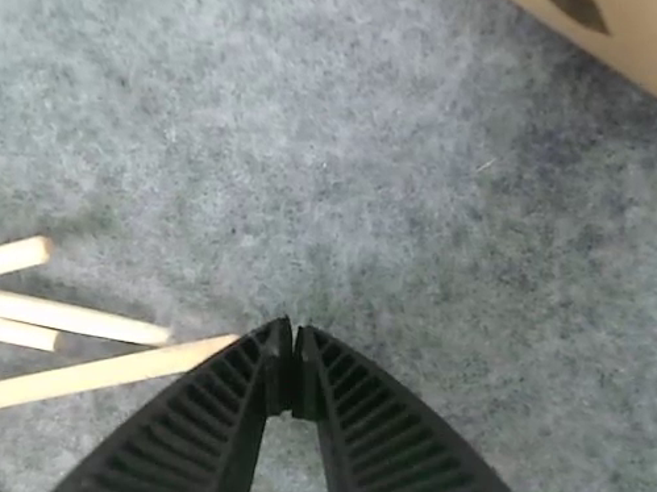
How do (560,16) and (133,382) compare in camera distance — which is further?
(133,382)

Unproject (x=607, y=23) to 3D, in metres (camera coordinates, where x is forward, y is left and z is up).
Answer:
(0.102, -0.048, 0.038)

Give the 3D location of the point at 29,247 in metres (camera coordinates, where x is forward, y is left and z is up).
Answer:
(0.128, 0.064, 0.000)

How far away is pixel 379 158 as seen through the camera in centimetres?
13.8

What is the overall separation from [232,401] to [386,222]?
5.5 centimetres

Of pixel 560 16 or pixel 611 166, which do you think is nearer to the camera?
pixel 560 16

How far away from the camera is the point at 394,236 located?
136 millimetres

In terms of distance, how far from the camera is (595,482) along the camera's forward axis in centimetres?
13.0

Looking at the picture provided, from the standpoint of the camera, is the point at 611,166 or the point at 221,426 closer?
the point at 221,426

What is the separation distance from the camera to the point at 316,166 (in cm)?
13.9

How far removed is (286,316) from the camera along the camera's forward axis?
13.5 centimetres

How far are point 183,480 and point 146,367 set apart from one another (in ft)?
0.16

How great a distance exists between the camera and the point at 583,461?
131 millimetres

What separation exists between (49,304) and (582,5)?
0.12 m

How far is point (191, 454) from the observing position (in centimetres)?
9.0

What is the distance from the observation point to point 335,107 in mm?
140

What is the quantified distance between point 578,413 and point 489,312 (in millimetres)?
29

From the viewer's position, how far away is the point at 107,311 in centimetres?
13.8

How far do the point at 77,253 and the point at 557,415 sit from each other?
116 mm

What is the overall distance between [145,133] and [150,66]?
16 mm

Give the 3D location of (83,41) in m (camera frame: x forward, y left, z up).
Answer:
(0.144, 0.059, 0.049)
